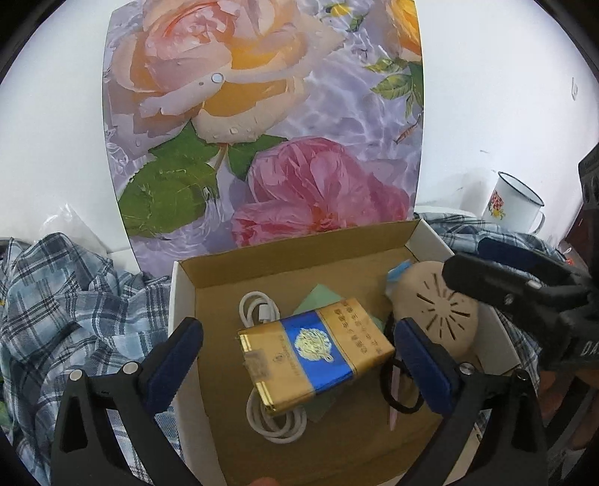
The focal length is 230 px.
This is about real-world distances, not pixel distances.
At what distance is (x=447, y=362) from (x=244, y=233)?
18.2 cm

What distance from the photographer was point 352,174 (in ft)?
0.637

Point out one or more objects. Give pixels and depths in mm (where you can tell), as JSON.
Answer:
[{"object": "cardboard box", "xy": [292, 261], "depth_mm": 204}, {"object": "white cable", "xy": [261, 310]}]

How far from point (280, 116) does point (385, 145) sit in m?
0.098

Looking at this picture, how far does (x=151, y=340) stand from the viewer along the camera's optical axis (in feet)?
0.470

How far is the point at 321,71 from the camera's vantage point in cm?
14.2

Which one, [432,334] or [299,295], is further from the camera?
[299,295]

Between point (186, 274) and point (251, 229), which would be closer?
point (186, 274)

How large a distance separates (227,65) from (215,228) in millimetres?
141

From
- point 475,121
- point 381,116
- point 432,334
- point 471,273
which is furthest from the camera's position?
point 475,121

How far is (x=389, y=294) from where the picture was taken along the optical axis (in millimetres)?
186

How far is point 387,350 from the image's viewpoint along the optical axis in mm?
127

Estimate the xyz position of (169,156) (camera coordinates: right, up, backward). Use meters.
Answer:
(-0.106, 0.078, -0.154)

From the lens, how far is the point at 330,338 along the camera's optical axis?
131mm

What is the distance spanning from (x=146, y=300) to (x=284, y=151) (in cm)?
17.2

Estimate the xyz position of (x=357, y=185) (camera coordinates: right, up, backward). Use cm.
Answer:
(5.3, 6.1, -20.0)

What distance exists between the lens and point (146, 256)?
0.191 meters

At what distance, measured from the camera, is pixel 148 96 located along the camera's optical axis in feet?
0.400
